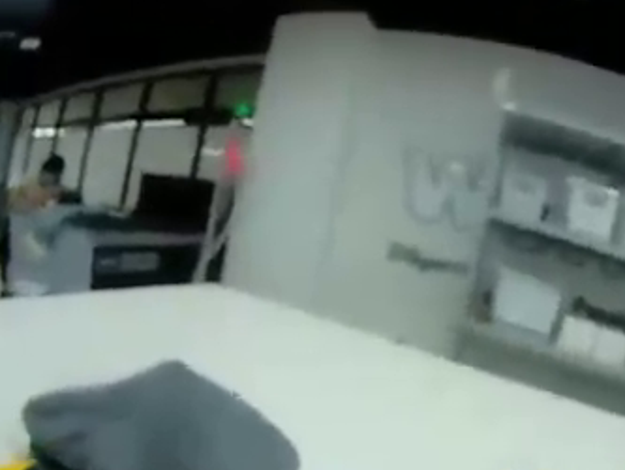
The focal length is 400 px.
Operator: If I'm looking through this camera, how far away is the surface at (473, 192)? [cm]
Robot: 257 cm.
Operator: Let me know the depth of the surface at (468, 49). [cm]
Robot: 260 cm.
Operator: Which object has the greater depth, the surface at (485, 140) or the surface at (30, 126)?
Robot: The surface at (30, 126).
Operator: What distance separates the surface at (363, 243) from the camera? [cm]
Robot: 282 cm.
